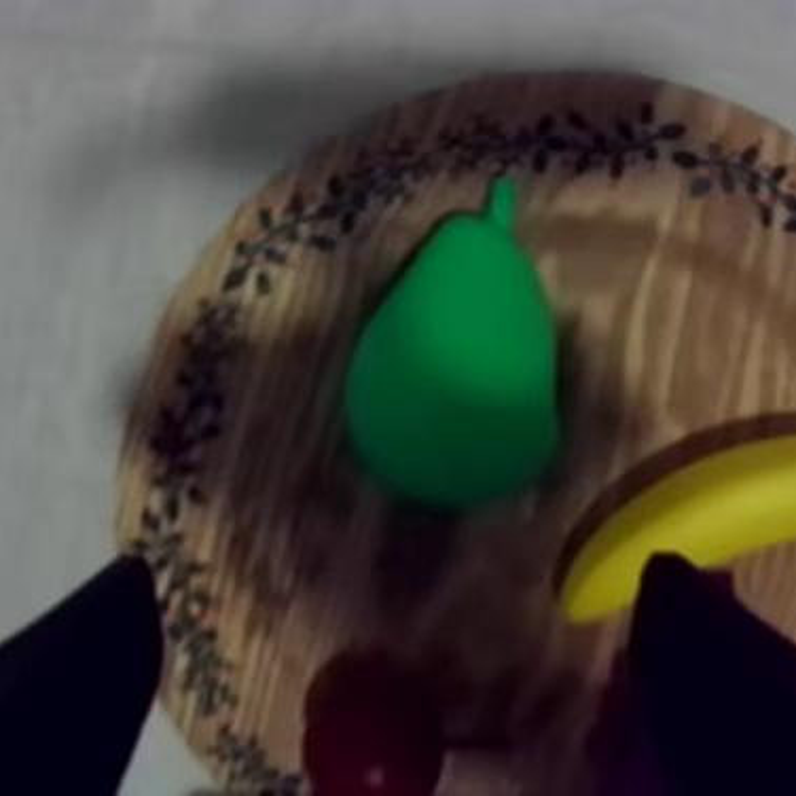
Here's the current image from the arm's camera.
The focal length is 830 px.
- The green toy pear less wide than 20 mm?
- No
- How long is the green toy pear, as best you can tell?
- 81 mm
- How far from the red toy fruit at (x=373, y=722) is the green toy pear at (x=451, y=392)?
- 107 mm
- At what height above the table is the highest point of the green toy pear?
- 52 mm
